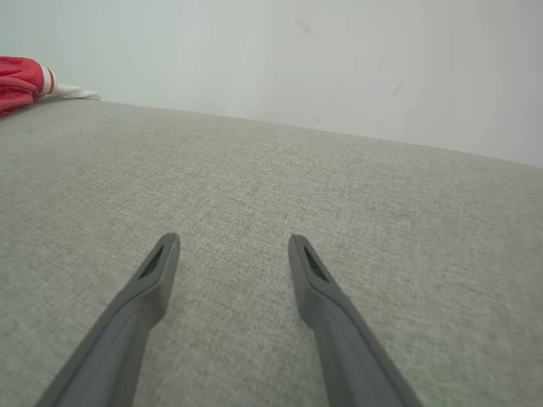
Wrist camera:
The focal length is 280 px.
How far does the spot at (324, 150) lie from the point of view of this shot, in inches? About 8.3 inches from the camera.
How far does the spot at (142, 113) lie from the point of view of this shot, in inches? About 10.7 inches from the camera.
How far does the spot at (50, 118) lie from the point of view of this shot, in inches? About 10.0 inches from the camera.
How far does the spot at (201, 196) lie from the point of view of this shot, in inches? About 6.0 inches from the camera.
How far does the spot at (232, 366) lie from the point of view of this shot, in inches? About 3.4 inches from the camera.
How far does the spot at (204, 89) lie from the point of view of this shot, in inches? About 23.2 inches from the camera.
